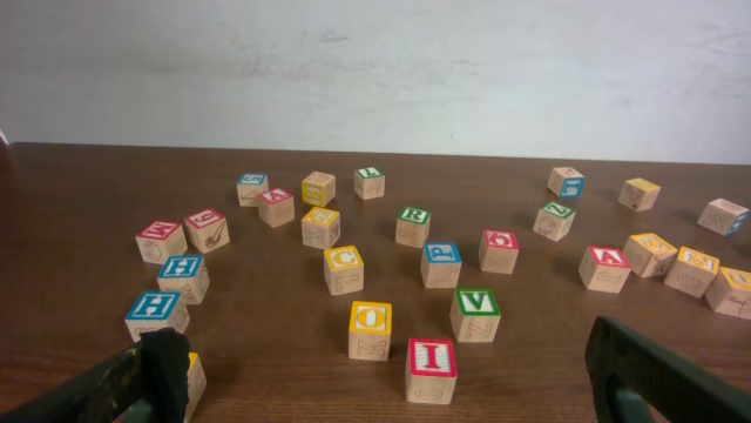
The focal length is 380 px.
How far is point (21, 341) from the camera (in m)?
0.290
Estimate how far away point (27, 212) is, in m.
0.439
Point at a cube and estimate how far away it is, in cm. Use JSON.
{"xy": [160, 240], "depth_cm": 36.1}
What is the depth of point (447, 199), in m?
0.507
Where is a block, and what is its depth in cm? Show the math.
Location: (431, 360)
Endpoints: (406, 371), (457, 371)
Span in pixels = 457 - 406 = 51 px
Physical span ≈ 3.3 cm
Depth = focal length * physical span / span in pixels = 380 * 3.3 / 51 = 24.6 cm
